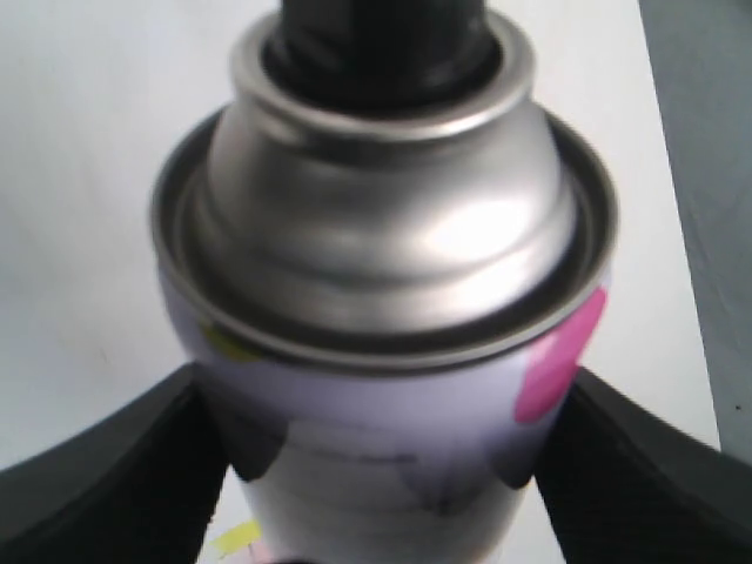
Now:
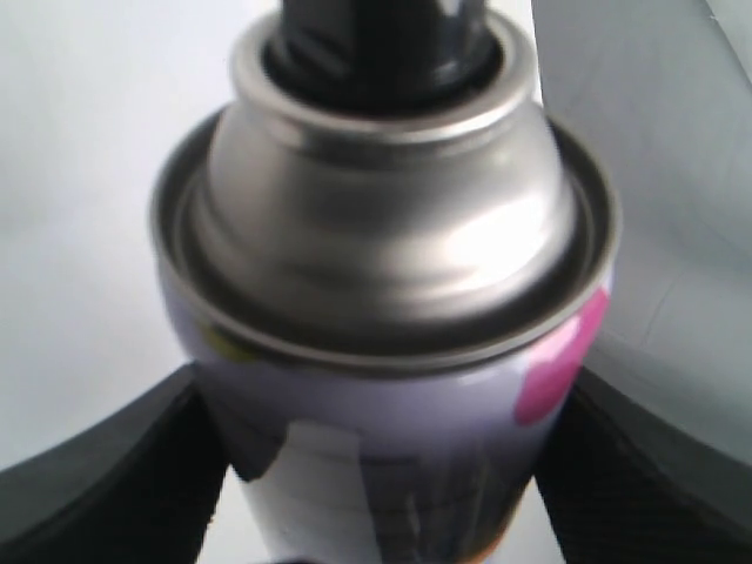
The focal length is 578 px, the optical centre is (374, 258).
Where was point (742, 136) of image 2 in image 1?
out of view
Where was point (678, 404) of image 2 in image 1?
out of view
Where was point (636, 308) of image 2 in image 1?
out of view
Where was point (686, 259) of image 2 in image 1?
out of view
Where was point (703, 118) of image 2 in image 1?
out of view
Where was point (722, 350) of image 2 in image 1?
out of view
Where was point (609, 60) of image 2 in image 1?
out of view
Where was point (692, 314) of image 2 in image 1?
out of view
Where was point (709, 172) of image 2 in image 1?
out of view
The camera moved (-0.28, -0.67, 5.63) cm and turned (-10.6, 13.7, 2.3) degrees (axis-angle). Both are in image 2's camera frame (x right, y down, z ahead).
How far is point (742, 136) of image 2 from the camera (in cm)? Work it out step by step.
Match in image 1: out of view, so can't triangulate
Depth by eye ≈ 62.5 cm
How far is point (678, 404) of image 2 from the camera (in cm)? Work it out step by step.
Match in image 1: out of view, so can't triangulate
Depth by eye ≈ 82.7 cm
